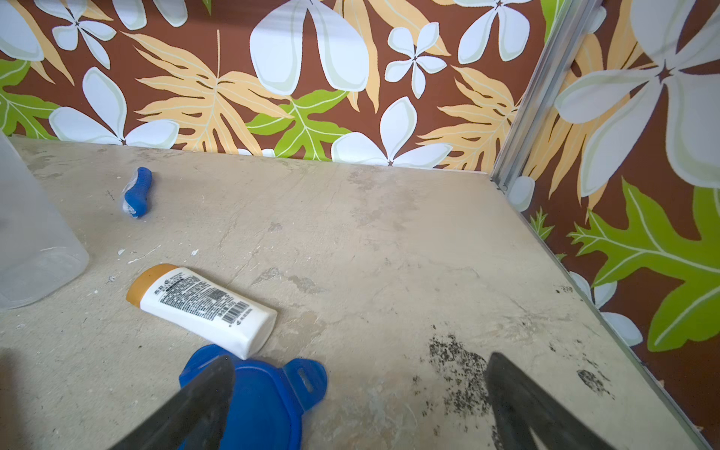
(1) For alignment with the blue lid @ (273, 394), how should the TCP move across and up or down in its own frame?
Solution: left: 57 millimetres, down: 83 millimetres
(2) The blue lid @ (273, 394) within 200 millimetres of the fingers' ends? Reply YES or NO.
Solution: YES
